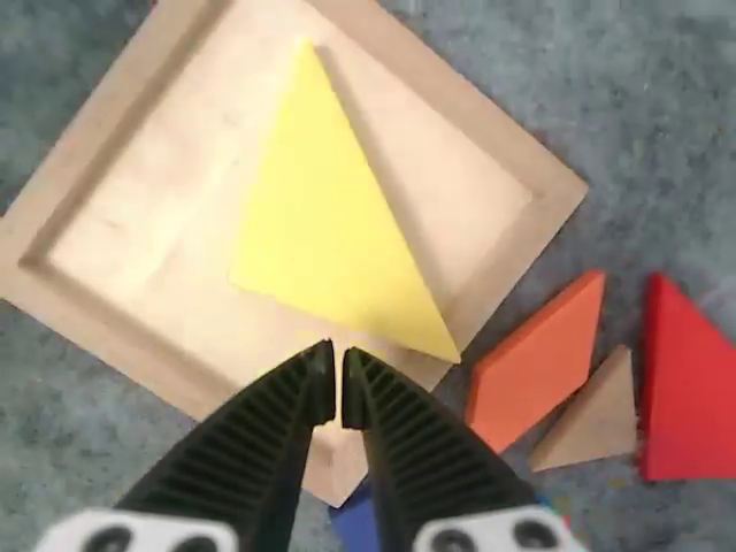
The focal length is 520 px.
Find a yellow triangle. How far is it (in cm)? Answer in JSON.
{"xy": [323, 247], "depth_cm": 14.2}
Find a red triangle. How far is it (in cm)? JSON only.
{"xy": [688, 403], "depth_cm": 16.4}
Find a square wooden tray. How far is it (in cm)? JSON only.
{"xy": [119, 232], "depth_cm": 14.2}
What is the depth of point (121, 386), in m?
0.151
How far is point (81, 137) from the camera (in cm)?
13.0
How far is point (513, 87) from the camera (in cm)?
15.1
